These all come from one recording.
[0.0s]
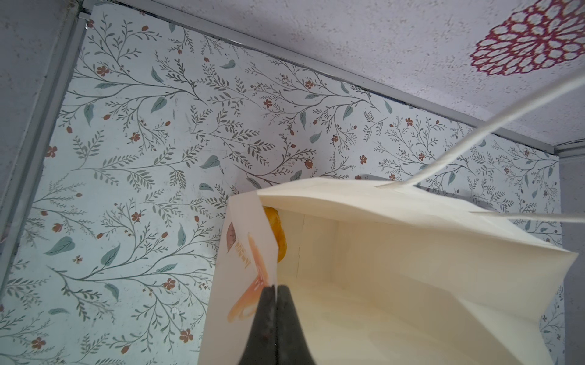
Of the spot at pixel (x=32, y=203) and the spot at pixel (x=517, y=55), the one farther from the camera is the spot at pixel (x=517, y=55).
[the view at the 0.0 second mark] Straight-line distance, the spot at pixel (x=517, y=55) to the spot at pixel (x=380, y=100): 21.9 cm.
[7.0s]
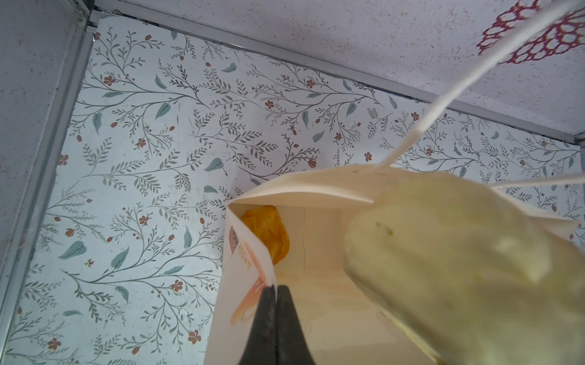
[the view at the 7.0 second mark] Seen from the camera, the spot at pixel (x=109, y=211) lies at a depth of 30.8 cm.
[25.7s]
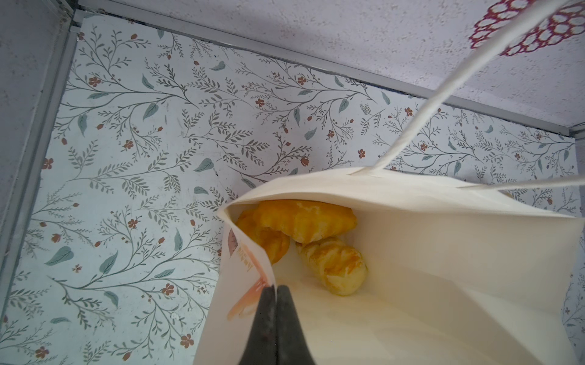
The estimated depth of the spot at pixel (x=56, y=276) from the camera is 28.4 cm.
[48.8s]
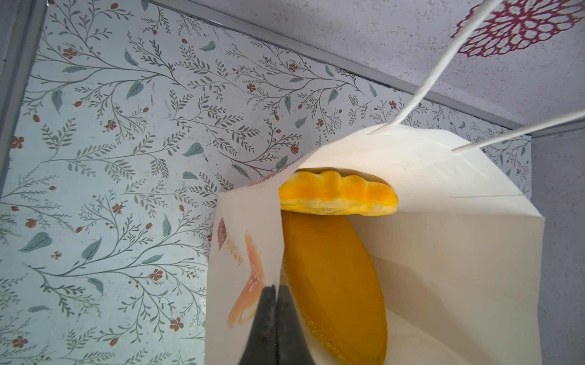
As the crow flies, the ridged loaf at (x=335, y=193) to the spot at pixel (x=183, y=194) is 24.8 cm.
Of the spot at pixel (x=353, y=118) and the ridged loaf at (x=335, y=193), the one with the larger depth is the spot at pixel (x=353, y=118).
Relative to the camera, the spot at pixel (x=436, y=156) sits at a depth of 13.1 cm.
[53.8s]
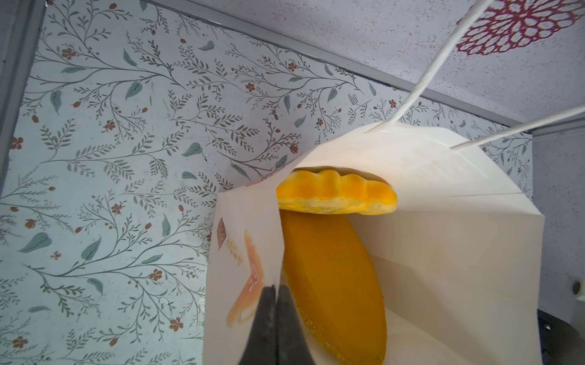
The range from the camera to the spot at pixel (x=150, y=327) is 29.9 cm.
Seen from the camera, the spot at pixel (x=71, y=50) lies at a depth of 29.2 cm.
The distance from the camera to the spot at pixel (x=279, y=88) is 37.7 cm.
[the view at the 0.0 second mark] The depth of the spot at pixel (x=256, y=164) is 35.7 cm.
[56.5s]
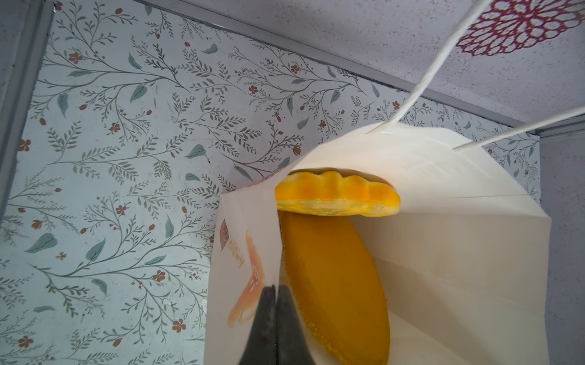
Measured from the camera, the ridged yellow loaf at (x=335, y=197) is 16.1 cm away.
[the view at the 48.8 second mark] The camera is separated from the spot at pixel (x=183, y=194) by 32.1 cm.
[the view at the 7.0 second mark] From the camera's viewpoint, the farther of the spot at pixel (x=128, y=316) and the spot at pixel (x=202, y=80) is the spot at pixel (x=202, y=80).
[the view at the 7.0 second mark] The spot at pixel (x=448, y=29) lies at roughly 34.1 cm from the camera.
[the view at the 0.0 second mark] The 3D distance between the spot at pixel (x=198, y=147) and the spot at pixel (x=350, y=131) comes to 28.9 cm.
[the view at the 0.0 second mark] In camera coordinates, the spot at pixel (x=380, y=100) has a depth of 43.4 cm.
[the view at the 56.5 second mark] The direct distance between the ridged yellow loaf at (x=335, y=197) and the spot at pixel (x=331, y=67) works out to 34.1 cm.
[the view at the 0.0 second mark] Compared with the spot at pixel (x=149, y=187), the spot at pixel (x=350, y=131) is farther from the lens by 9.4 cm.
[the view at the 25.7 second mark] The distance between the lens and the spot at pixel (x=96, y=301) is 28.9 cm.
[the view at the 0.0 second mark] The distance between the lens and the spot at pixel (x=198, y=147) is 33.8 cm.
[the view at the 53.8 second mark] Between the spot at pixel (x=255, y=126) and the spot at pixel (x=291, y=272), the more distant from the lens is the spot at pixel (x=255, y=126).
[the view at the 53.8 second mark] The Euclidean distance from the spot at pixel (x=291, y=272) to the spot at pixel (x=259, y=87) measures 29.8 cm.
